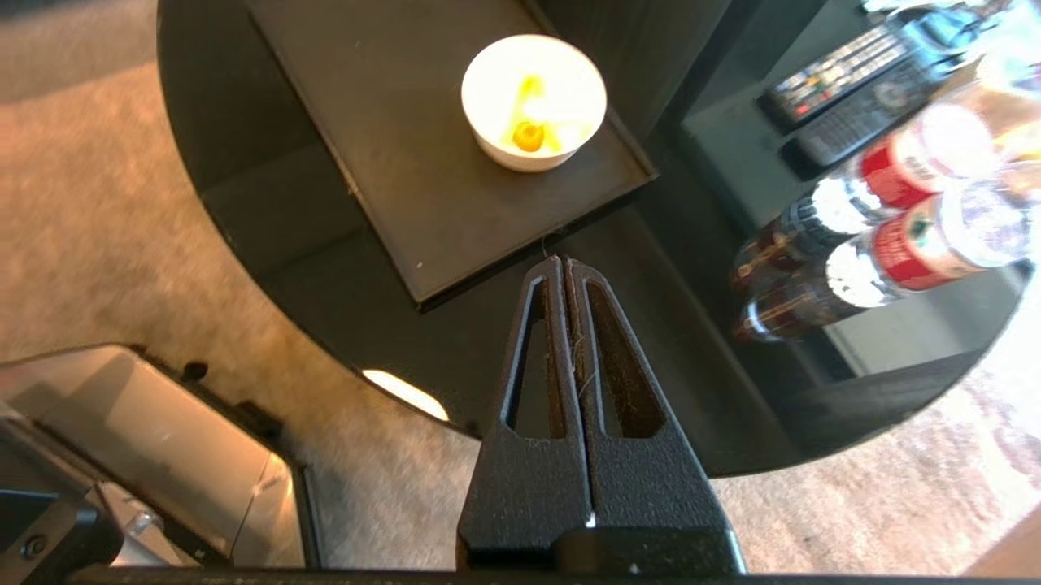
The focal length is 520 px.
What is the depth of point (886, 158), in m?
0.422
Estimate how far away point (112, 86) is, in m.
0.923
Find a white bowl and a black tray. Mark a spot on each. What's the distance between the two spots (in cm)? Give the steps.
White bowl: at (522, 55), depth ≈ 46.2 cm
Black tray: at (374, 55), depth ≈ 48.8 cm
Offset across the image ≈ 14.0 cm
Depth offset = 48.8 - 46.2 = 2.6 cm
Distance = √(offset across the image² + depth offset²) = √(14.0² + 2.6²) = 14.2 cm
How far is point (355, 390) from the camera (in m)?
0.827
